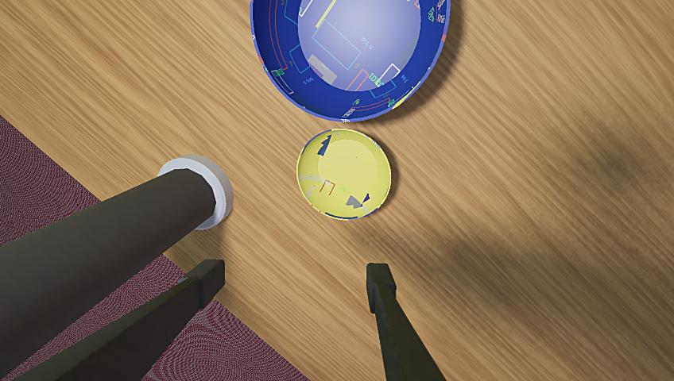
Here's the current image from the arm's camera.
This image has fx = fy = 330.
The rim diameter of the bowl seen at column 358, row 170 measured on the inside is 9.0 cm.
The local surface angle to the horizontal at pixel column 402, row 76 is 62 degrees.
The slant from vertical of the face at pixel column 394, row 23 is 90 degrees.
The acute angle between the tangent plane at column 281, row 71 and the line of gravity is 11 degrees.
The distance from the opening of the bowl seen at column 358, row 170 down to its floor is 2.3 cm.
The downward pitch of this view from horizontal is 65 degrees.
